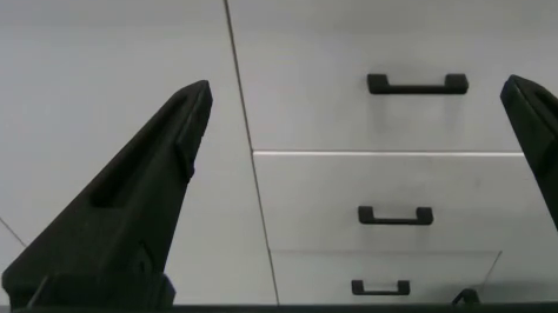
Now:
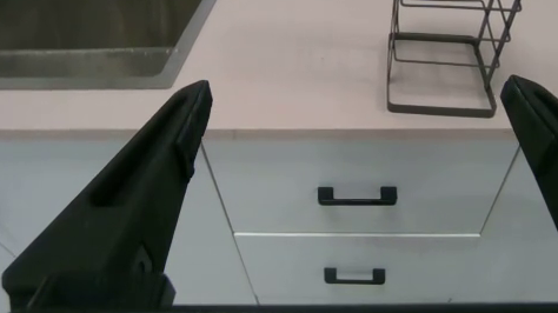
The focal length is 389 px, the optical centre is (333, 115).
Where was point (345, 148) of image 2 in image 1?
[410, 2]
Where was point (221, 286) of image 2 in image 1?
[230, 238]
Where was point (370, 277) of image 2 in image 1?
[414, 216]
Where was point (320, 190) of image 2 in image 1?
[370, 78]
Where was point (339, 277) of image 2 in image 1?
[377, 216]
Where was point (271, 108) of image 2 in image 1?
out of view
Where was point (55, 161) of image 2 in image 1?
[31, 27]
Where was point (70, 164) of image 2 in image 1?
[49, 32]
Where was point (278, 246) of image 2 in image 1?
[306, 171]
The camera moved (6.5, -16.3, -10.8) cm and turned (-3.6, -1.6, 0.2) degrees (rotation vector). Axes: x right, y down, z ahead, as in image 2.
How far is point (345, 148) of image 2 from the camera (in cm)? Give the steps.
Match in image 1: (410, 2)
Lens distortion: small
With the camera's turn undone = (410, 2) rotated by (3.6, 1.6, -0.2) degrees = (423, -26)
Disparity in y = -26 - 148 = -174 px
Pixels from centre = -26 - 115 = -141 px
Depth = (focal length · move down - pixels from centre · move ahead) / disparity = (389 · (-16.3) - (-141) · (-10.8)) / (-174) = (-6340.7 - 1522.8) / (-174) = -7863.5 / (-174) = 45.2 cm
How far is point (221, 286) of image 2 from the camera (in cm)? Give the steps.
Match in image 1: (230, 238)
Lens distortion: small
With the camera's turn undone = (230, 238) rotated by (3.6, 1.6, -0.2) degrees = (244, 211)
Disparity in y = 211 - 286 = -75 px
Pixels from centre = 211 - 115 = 96 px
Depth = (focal length · move down - pixels from centre · move ahead) / disparity = (389 · (-16.3) - 96 · (-10.8)) / (-75) = (-6340.7 - (-1036.8)) / (-75) = -5303.9 / (-75) = 70.7 cm
